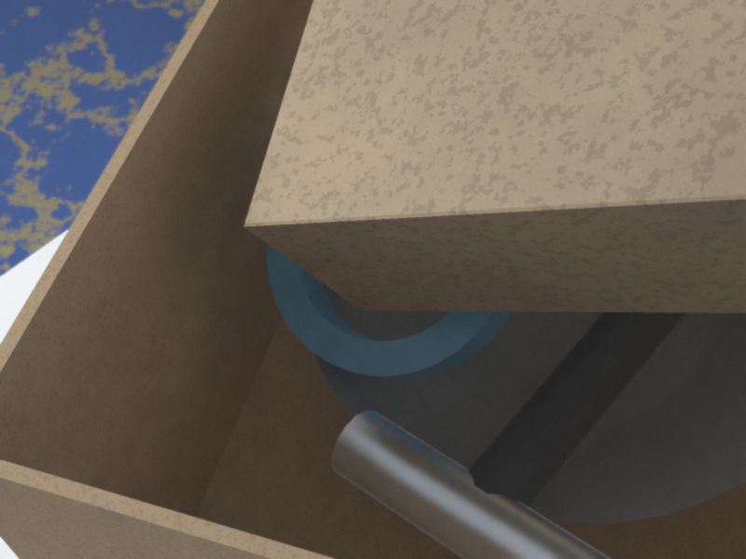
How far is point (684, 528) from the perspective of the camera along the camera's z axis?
1.621 feet

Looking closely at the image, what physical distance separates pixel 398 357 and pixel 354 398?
35 millimetres

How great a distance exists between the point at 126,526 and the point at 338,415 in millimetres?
255

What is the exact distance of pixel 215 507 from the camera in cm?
50.8

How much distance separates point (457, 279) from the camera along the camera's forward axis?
0.340 metres

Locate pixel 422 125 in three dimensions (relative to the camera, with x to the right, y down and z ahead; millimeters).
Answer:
(15, -46, 315)

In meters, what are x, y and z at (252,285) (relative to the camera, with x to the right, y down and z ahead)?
(-0.058, 0.003, 0.507)

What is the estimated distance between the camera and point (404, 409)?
17.15 inches

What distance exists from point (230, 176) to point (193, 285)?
0.049 m

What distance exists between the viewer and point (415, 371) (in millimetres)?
405

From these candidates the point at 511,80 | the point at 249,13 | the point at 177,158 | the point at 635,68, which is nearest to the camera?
the point at 635,68

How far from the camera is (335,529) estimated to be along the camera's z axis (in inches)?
19.66

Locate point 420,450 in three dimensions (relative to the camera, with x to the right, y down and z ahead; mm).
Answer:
(17, 61, 378)

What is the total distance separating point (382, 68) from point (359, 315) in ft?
0.501

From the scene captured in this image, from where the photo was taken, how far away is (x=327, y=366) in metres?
0.439

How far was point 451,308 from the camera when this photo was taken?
0.366m

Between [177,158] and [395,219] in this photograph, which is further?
[177,158]

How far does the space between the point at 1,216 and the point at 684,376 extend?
1.502 m

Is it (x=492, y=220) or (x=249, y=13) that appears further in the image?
(x=249, y=13)

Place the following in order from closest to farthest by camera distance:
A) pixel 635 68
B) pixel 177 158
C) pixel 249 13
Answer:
pixel 635 68
pixel 177 158
pixel 249 13

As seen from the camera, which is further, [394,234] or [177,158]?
[177,158]

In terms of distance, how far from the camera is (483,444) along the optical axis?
429 millimetres

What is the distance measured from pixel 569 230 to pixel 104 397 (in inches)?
7.08
